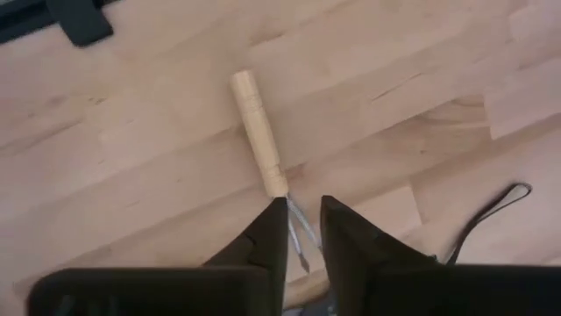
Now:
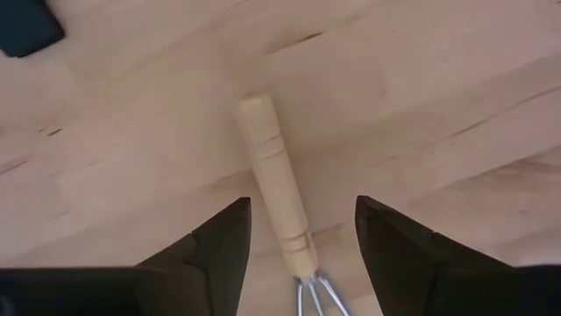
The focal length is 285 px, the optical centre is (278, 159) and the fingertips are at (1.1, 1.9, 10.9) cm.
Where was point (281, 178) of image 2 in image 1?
[261, 125]
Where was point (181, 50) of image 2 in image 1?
[194, 41]
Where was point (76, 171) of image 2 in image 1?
[116, 129]
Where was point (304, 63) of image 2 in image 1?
[276, 50]
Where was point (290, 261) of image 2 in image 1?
[268, 185]
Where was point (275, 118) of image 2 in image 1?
[255, 85]
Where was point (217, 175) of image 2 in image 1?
[218, 128]
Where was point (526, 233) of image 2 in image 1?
[426, 168]
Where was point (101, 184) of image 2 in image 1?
[133, 138]
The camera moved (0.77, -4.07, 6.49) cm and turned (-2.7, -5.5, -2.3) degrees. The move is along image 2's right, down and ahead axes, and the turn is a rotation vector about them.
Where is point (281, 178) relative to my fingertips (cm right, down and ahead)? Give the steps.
Match in image 1: (261, 125)
Lens distortion: small
Corrected for the turn = (261, 125) rotated by (2.7, 5.5, 2.3) degrees = (290, 111)
Disparity in y = 111 − 178 = -67 px
Pixels from centre = 111 − 159 = -48 px
Depth = (focal length × move down − pixels from centre × move ahead) / disparity = (285 × (-4.07) − (-48) × 6.49) / (-67) = (-1159.95 − (-311.52)) / (-67) = -848.43 / (-67) = 12.7 cm
Right of the camera = (x − centre x) × depth / focal length = (281 − 278) × 12.7 / 285 = 0.1 cm
Down from the camera = (y − centre y) × depth / focal length = (178 − 159) × 12.7 / 285 = 0.8 cm
From the fingertips = (right, down, depth) − fingertips = (0.1, 0.8, 12.7) − (1.1, 1.9, 10.9) = (-1.0, -1.1, 1.8) cm
If I closed now, would that point be between the fingertips? no
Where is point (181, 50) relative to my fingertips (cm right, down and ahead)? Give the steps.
Match in image 1: (194, 41)
Lens distortion: small
Corrected for the turn = (194, 41) rotated by (2.7, 5.5, 2.3) degrees = (227, 25)
Disparity in x = 227 − 181 = 46 px
Pixels from centre = 227 − 278 = -51 px
Depth = (focal length × move right − pixels from centre × move ahead) / disparity = (285 × 0.77 − (-51) × 6.49) / 46 = (219.45 − (-330.99)) / 46 = 550.44 / 46 = 12.0 cm
Right of the camera = (x − centre x) × depth / focal length = (181 − 278) × 12.0 / 285 = -4.1 cm
Down from the camera = (y − centre y) × depth / focal length = (50 − 159) × 12.0 / 285 = -4.6 cm
From the fingertips = (right, down, depth) − fingertips = (-4.1, -4.6, 12.0) − (1.1, 1.9, 10.9) = (-5.2, -6.5, 1.1) cm
If I closed now, would that point be between the fingertips? no
